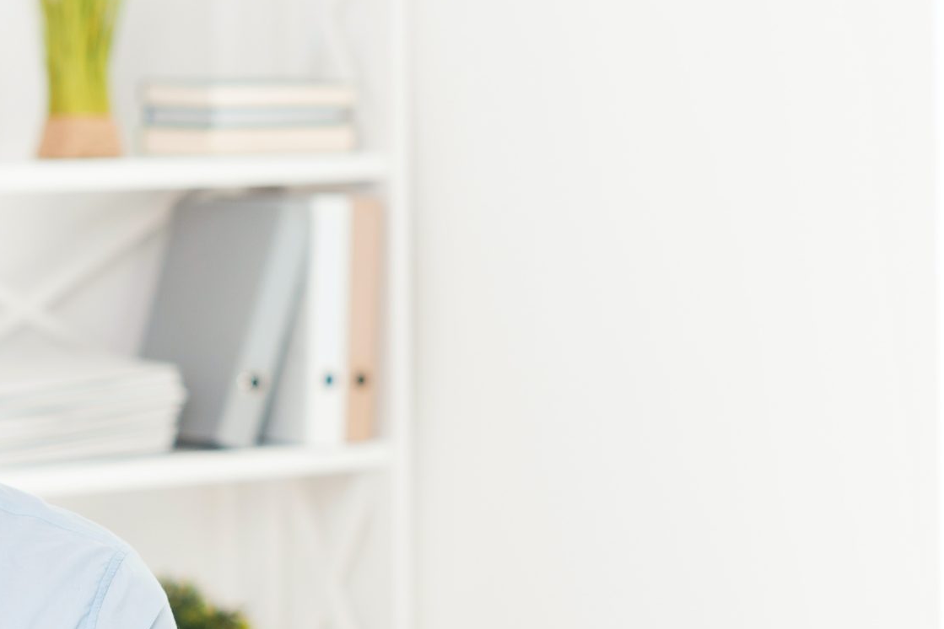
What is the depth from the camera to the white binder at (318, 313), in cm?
699.4
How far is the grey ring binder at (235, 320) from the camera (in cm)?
702.8
